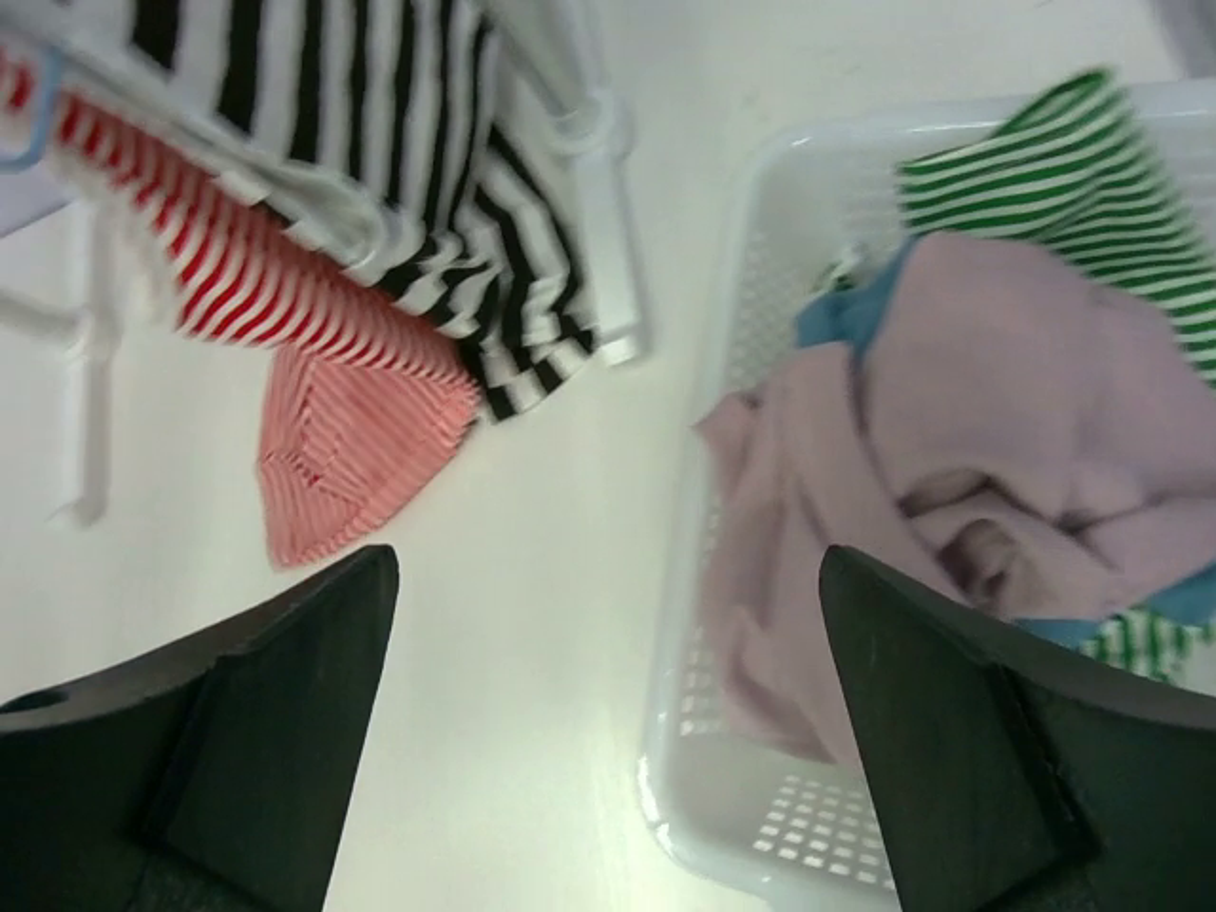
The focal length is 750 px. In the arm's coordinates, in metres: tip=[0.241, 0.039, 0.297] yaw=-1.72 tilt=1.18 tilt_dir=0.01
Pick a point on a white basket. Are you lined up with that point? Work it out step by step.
White basket: pixel (774, 825)
Spot straight below the gripper: (757, 617)
Gap right in the picture ~ -0.011 m (as if seen from straight overhead; perspective puts the point's pixel right of the landing spot)
Gap up in the picture ~ -0.085 m
Picture right, in the arm's axes = (cos(yaw), sin(yaw)) = (cos(-1.72), sin(-1.72)) = (-0.149, -0.989)
Picture up, in the arm's axes = (-sin(yaw), cos(yaw)) = (0.989, -0.149)
Move = gap right * picture right + gap up * picture up = -0.011 * (-0.149, -0.989) + (-0.085) * (0.989, -0.149) = (-0.082, 0.024) m
Goal = tip + move = (0.241, 0.039) + (-0.082, 0.024) = (0.159, 0.063) m
Length of the move = sqrt((-0.082)**2 + 0.024**2) = 0.085 m
Lined up (within 0.02 m)? 0.085 >= 0.02, so no
